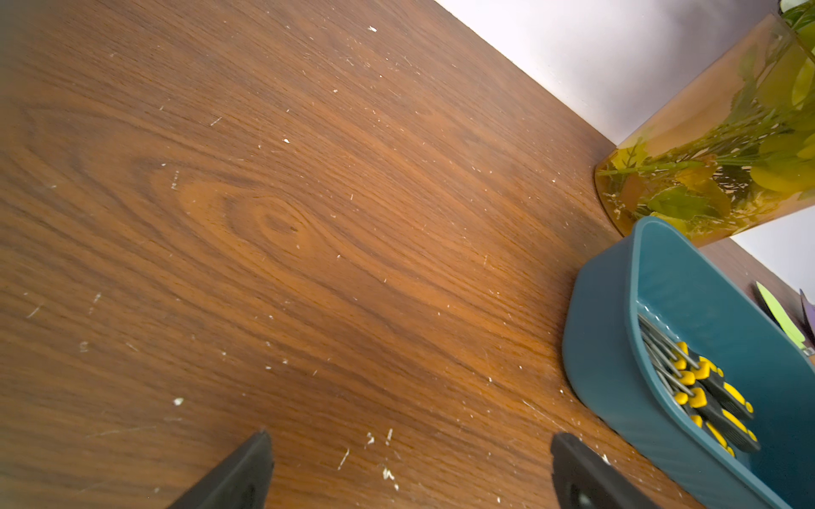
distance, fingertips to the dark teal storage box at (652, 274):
28.6cm
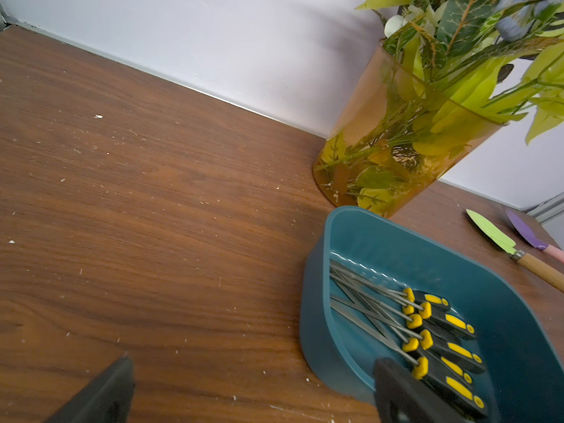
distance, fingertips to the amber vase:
29.6cm
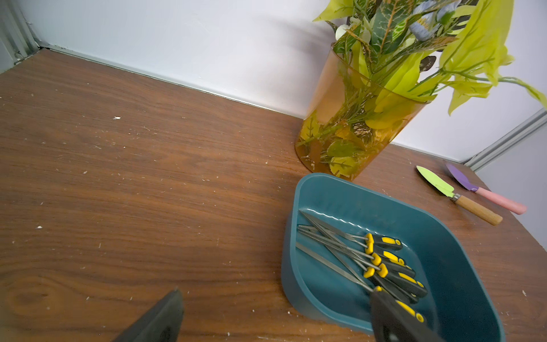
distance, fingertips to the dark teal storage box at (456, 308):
28.6cm
